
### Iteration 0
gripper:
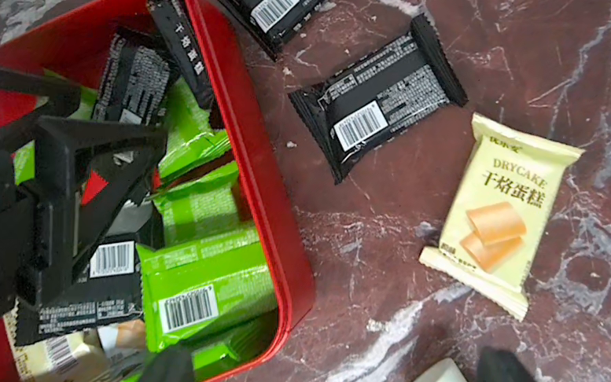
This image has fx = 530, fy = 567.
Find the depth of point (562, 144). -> It's about 27.5 cm away.
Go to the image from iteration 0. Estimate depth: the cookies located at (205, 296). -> About 28.3 cm from the camera.
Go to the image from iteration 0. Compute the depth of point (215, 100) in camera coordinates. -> 27.0 cm.

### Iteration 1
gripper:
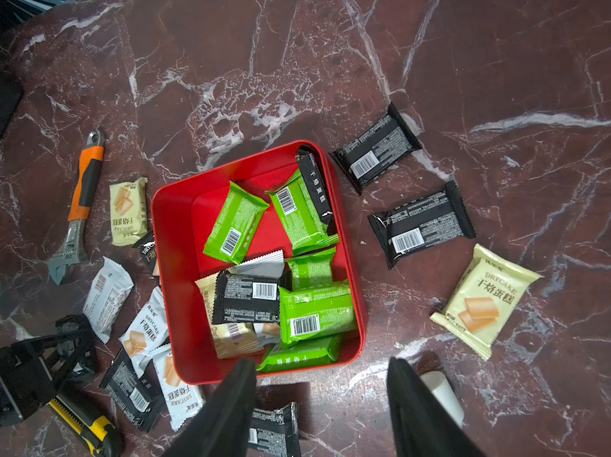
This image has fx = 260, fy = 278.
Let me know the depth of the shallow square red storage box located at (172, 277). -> 27.7 cm or so.

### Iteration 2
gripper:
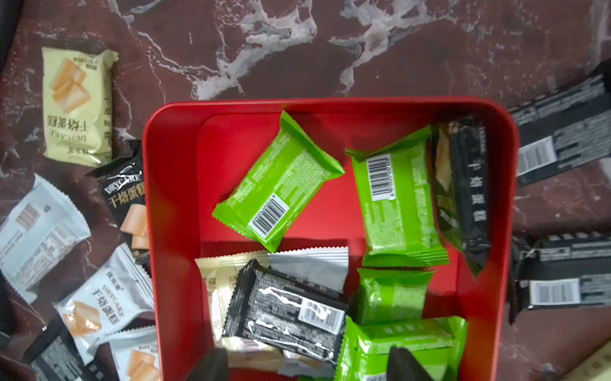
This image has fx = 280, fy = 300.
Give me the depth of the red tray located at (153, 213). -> Depth: 15.8 cm.
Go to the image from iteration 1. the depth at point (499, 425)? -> The depth is 22.6 cm.
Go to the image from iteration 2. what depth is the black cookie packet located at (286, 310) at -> The depth is 18.2 cm.
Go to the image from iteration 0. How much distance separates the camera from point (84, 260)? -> It's about 24.5 cm away.
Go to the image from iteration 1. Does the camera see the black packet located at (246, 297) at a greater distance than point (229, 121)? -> no
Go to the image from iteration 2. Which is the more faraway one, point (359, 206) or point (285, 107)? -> The farther one is point (359, 206).
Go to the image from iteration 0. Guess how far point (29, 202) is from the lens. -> I'd say 21.1 cm.
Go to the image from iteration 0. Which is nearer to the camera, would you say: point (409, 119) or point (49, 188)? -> I'd say point (49, 188).
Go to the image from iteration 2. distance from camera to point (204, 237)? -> The camera is 21.4 cm from point (204, 237).
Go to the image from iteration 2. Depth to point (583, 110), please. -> It's roughly 16.4 cm from the lens.
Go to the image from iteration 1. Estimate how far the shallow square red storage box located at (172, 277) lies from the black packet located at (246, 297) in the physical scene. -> I'd say 8.0 cm.
